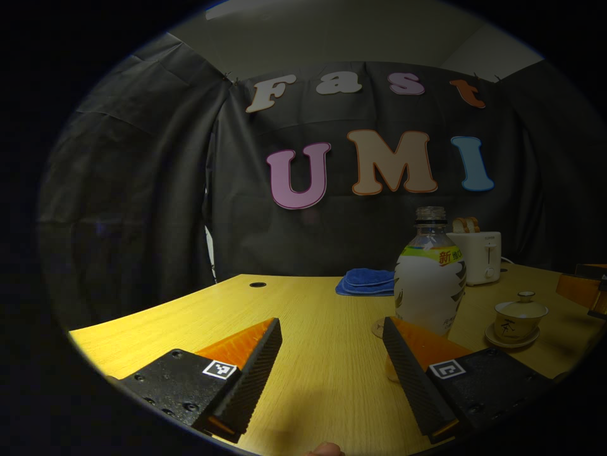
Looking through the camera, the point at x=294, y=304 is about 433mm away.
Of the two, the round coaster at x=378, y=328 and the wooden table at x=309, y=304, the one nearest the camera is the round coaster.
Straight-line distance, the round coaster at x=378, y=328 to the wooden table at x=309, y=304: 189mm.
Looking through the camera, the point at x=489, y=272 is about 339mm away.
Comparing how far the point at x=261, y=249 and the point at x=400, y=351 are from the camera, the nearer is the point at x=400, y=351.
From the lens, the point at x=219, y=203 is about 798mm away.
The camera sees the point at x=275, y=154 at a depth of 836mm.
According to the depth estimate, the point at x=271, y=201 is 833mm from the camera.
